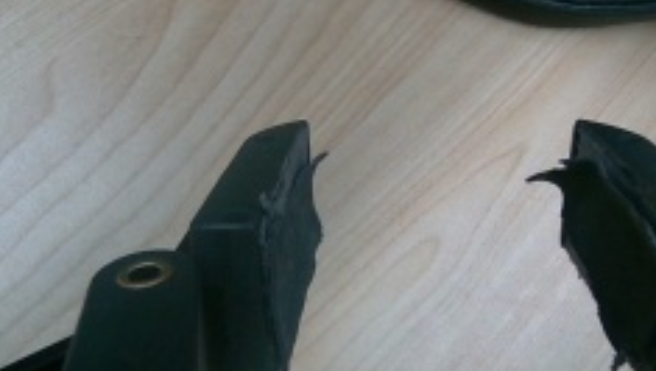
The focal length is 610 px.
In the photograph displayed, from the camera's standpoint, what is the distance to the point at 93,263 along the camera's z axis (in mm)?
198

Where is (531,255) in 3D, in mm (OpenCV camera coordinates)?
(74, 25, 212)

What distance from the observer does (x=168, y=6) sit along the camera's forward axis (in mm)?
220

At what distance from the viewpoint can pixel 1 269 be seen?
0.643 ft

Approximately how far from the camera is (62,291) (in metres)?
0.196

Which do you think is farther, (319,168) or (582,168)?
(319,168)

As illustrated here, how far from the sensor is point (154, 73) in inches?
8.41

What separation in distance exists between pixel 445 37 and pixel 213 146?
0.095m

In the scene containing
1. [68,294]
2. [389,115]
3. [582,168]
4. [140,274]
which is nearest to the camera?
[140,274]

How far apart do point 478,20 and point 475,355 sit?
125mm

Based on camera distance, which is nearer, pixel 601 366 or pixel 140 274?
pixel 140 274

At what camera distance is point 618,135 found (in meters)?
0.098

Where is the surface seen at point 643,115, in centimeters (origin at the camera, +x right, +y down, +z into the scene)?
(12.6, -2.8, 22.9)

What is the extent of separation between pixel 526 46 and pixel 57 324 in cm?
19.0

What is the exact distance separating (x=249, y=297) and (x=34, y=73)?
0.161m

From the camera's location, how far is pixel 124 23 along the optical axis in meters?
0.217

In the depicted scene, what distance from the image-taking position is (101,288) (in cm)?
7.7

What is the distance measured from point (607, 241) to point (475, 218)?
124mm

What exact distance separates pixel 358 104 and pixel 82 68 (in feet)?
0.307

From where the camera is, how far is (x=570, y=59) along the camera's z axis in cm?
23.1

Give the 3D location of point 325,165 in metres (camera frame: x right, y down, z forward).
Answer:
(0.000, -0.007, 0.212)

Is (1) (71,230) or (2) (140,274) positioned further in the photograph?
(1) (71,230)

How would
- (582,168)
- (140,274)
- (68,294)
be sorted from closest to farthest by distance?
(140,274) < (582,168) < (68,294)
